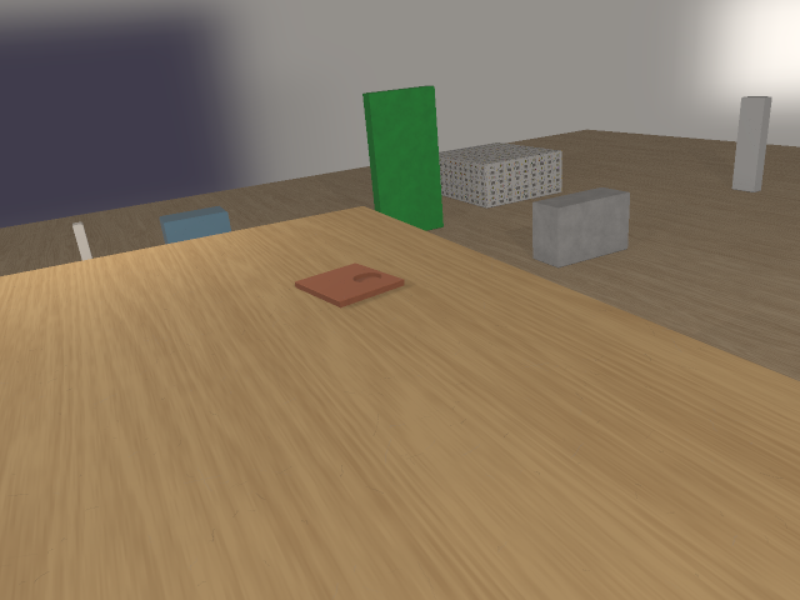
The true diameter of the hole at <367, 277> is 4.0 cm.
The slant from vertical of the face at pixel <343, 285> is 90°.
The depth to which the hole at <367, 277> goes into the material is 0.6 cm.
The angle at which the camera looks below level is 21°.
